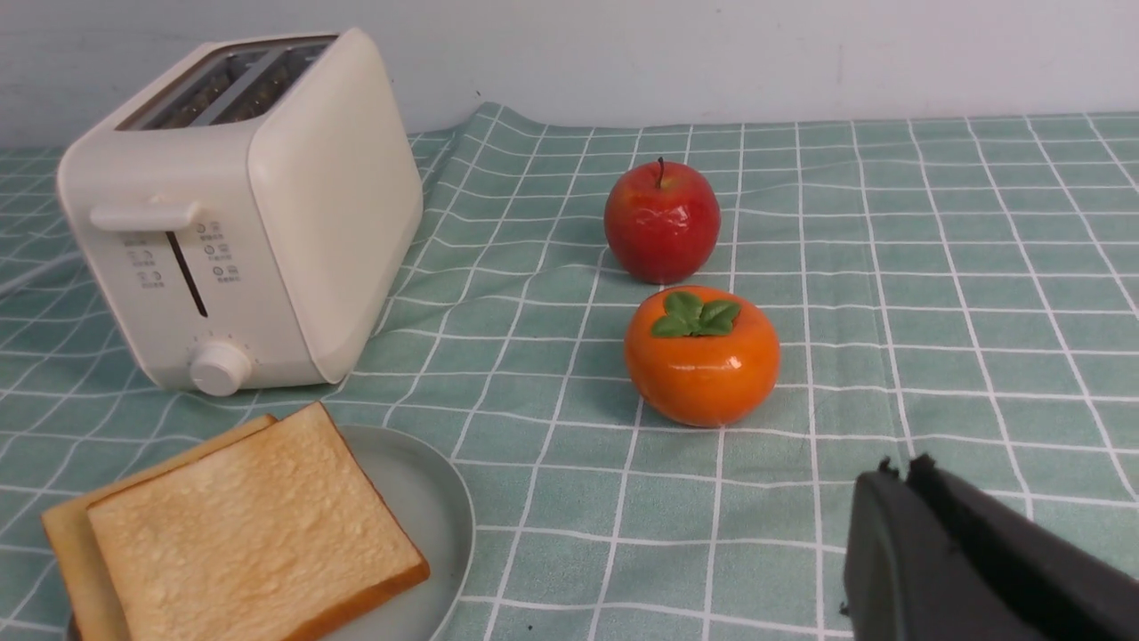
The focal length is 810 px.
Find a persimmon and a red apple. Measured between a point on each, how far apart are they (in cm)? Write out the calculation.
Persimmon: pixel (701, 339), depth ≈ 41.7 cm
Red apple: pixel (662, 206), depth ≈ 52.1 cm
Difference in the image plane ≈ 8.6 cm
Depth difference = 52.1 - 41.7 = 10.4 cm
Straight-line distance = √(difference in the image plane² + depth difference²) = √(8.6² + 10.4²) = 13.5 cm
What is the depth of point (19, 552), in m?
0.44
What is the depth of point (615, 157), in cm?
74.8
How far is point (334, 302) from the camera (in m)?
0.47
